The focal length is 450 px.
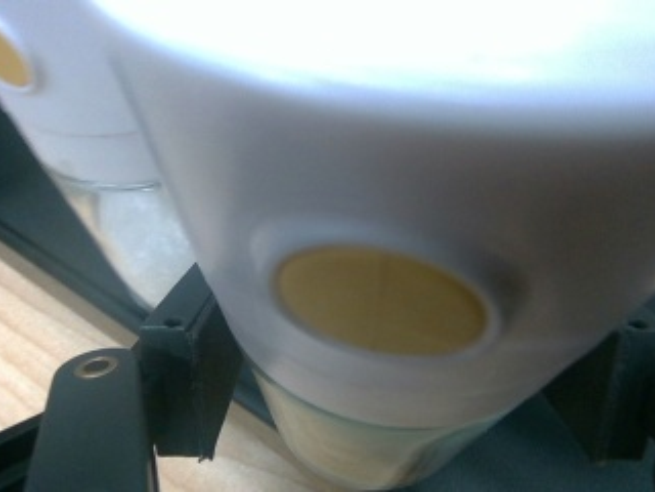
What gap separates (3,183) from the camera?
0.196 m

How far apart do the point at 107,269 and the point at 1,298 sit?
0.047 meters

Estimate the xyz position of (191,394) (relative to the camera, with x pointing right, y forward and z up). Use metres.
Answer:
(-0.022, 0.071, -0.024)

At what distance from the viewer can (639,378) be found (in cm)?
6.8

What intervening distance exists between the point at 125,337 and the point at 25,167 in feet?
0.325

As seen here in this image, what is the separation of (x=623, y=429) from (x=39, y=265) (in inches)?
7.53

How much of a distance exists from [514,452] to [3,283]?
194mm

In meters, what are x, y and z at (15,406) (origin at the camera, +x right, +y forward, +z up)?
(-0.105, 0.151, -0.054)

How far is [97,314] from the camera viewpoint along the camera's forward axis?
172mm

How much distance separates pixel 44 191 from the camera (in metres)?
0.193

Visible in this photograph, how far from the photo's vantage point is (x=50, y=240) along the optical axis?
0.177 m

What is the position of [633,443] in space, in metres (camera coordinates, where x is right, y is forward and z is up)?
(0.051, 0.071, -0.033)

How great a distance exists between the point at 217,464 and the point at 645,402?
12.0 centimetres

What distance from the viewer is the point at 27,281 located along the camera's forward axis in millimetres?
180

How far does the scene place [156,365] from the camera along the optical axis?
7.0 centimetres

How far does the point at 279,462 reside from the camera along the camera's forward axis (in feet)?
0.464

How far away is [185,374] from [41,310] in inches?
5.30

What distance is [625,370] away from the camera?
67 mm

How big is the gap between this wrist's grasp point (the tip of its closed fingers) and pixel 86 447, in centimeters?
7.5
